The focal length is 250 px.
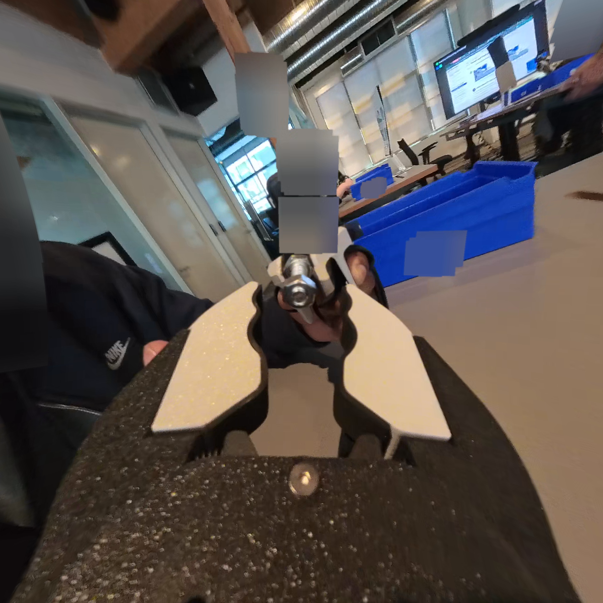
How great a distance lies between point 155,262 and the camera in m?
2.337

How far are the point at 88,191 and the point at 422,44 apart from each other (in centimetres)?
615.6

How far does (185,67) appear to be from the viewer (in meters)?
3.517

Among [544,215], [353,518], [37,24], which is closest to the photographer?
[353,518]

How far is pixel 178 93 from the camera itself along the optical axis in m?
3.432

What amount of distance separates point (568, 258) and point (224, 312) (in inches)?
15.80

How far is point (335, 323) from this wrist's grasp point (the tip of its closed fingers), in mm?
115

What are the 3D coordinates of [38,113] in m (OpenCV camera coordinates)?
(-1.990, -1.422, 1.914)

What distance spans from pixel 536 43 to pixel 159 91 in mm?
5786

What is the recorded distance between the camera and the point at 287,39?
3.531 m

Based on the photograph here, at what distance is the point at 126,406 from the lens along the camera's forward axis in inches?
2.59

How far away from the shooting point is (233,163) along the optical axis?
4906mm

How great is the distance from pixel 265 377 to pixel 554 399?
8.86 inches

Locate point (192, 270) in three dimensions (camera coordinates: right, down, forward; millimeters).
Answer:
(-1166, -330, 2702)

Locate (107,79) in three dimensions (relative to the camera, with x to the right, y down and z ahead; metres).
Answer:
(-1.877, -2.145, 2.449)

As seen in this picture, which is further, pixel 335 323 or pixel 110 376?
pixel 110 376

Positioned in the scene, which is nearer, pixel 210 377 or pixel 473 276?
pixel 210 377

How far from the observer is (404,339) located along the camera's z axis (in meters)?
0.092

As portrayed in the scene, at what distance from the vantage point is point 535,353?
0.717ft

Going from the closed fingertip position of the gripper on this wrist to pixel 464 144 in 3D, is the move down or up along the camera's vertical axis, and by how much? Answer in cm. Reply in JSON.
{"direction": "up", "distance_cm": 286.1}

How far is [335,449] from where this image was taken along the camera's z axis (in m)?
0.231

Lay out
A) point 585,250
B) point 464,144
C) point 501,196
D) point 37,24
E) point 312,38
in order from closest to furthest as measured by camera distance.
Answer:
point 585,250
point 501,196
point 37,24
point 312,38
point 464,144

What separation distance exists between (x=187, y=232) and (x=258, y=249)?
5.221 feet

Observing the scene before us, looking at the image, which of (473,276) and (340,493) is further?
(473,276)

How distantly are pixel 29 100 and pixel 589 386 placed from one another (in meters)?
3.026

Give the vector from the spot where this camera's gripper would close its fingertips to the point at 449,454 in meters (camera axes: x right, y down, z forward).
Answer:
(0.034, 0.044, -0.086)

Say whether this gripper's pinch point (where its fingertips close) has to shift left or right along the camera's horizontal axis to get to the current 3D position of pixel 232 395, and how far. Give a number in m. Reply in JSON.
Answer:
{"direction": "left", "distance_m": 0.020}
